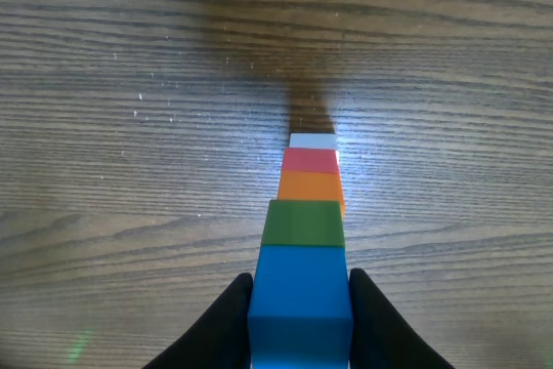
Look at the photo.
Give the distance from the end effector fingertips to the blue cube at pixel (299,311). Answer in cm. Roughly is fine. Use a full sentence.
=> Distance from the claw tips to the blue cube at pixel (299,311) is estimated at 2 centimeters.
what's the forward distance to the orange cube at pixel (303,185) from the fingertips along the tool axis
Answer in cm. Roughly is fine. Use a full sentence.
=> Ignoring sideways offset, the orange cube at pixel (303,185) is ahead of the fingertips along the tool axis by 5 centimeters.
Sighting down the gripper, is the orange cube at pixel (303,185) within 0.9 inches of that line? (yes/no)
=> Yes.
